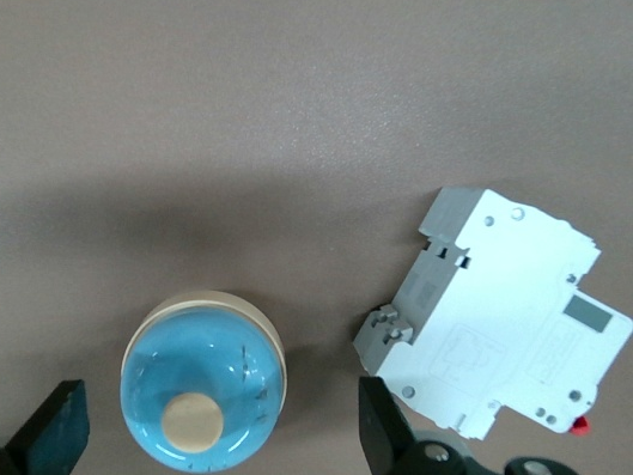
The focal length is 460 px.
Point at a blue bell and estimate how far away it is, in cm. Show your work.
Location: (205, 399)
Edge pixels: (203, 292), (203, 473)
Size in pixels = 473 - 292 = 181 px
Actual size ≈ 6.2 cm
Distance from the camera = focal length · actual size / size in pixels = 460 · 6.2 / 181 = 15.8 cm
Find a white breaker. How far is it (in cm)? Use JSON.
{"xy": [495, 312], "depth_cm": 14.8}
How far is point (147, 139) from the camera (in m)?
0.178
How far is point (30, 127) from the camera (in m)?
0.178
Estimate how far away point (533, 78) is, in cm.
17.4
